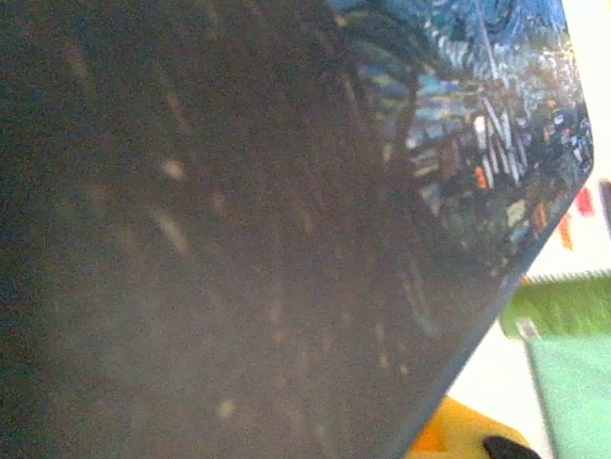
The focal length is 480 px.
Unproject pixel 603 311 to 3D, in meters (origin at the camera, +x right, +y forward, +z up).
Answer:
(0.195, 0.316, -0.054)

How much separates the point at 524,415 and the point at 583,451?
87 mm

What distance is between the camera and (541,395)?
0.415 metres

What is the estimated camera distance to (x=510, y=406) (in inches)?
13.54

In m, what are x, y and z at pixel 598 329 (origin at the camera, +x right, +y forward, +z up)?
(0.196, 0.324, -0.067)

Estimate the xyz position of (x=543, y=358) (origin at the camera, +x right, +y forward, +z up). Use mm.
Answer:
(199, 405, -107)

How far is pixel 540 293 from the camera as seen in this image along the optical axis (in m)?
0.338

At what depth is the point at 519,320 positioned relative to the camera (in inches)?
13.66

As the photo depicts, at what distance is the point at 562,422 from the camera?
41.0 cm

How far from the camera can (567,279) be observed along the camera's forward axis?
1.085ft

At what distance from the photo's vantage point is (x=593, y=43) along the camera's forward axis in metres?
0.446

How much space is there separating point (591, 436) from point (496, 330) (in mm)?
148

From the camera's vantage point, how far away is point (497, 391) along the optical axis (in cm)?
32.3

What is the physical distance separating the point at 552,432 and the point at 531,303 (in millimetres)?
154

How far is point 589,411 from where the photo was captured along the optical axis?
395 mm
